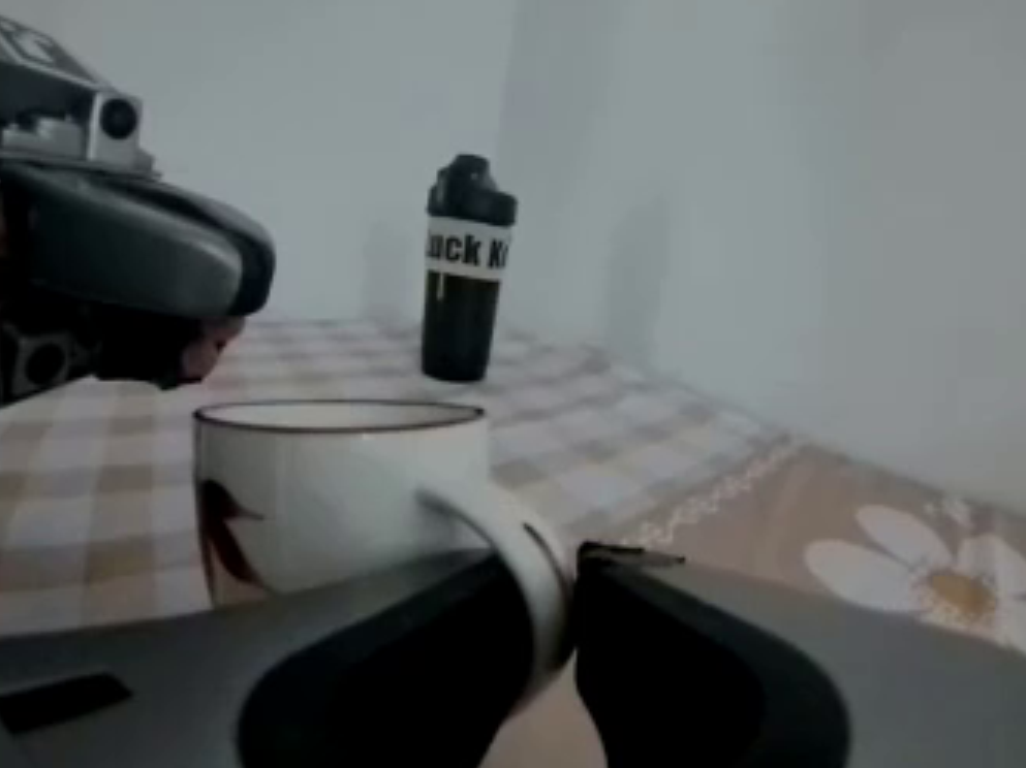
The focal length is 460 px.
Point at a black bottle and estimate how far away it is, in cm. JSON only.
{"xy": [460, 270], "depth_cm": 42.4}
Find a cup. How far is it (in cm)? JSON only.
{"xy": [333, 484], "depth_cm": 9.0}
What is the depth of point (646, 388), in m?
0.493
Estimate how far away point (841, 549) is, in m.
0.238
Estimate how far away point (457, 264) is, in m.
0.422
